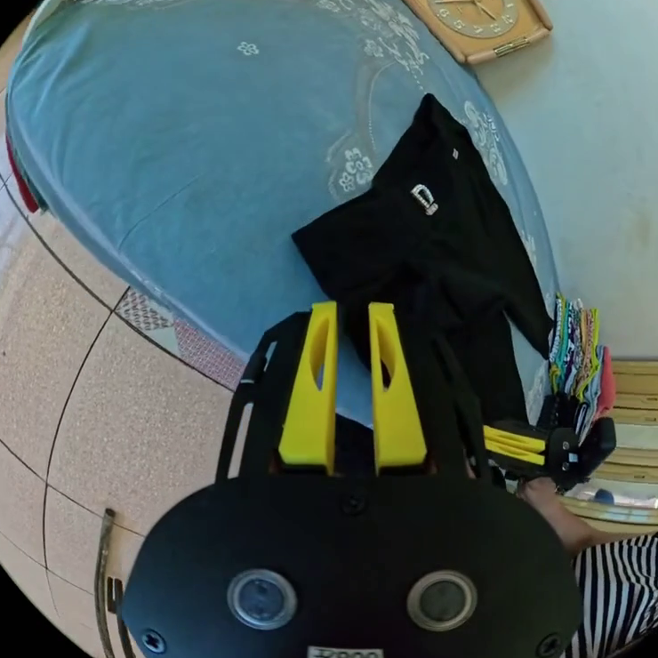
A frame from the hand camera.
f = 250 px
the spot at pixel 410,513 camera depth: 4.6 cm
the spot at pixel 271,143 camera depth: 17.6 cm
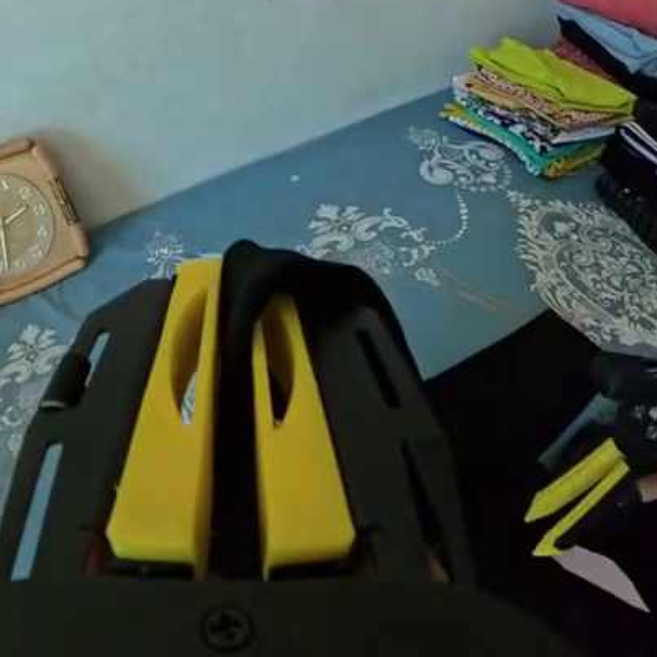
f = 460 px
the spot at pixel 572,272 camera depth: 92.5 cm
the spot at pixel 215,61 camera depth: 104.1 cm
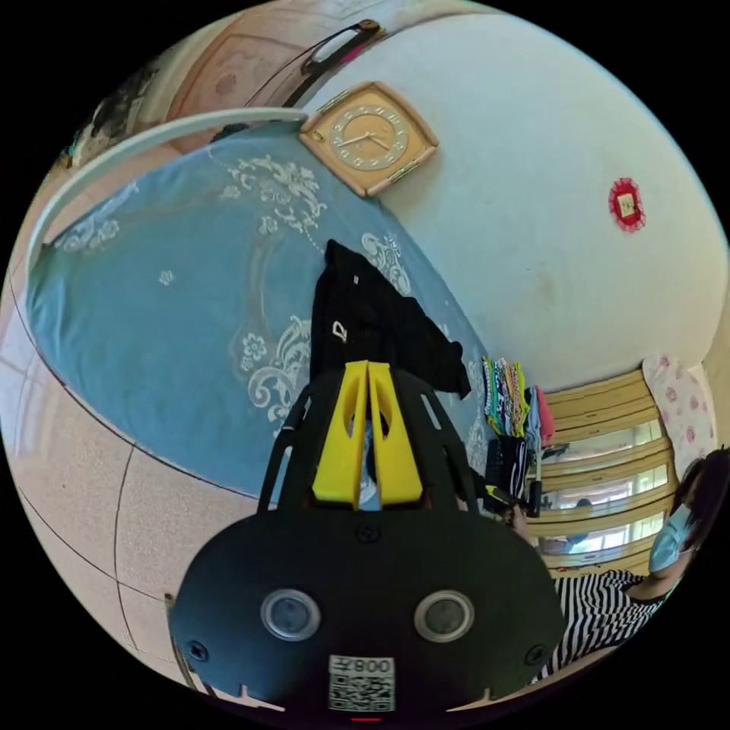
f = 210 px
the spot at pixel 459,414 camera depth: 82.5 cm
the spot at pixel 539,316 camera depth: 103.3 cm
